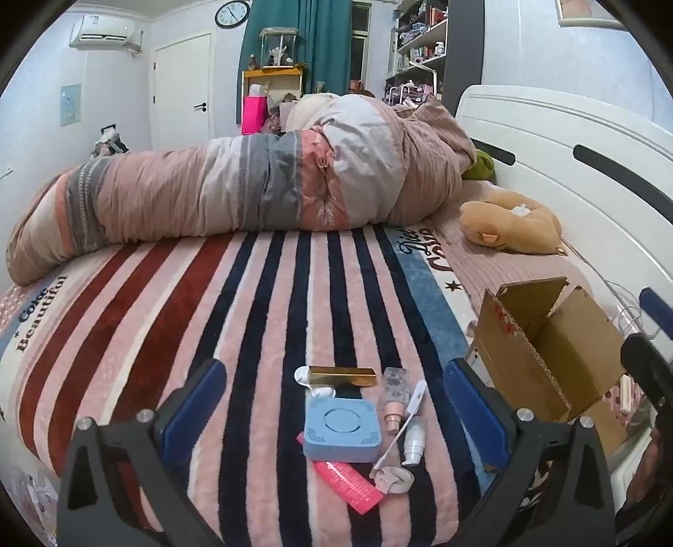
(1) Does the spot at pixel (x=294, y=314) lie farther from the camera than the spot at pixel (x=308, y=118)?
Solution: no
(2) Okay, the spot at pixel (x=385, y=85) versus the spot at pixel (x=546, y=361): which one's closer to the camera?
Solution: the spot at pixel (x=546, y=361)
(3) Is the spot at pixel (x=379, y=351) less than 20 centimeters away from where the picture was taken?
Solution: no
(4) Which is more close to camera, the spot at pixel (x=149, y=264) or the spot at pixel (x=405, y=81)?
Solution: the spot at pixel (x=149, y=264)
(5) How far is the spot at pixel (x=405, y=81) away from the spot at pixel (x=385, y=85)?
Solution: 54.7 centimeters
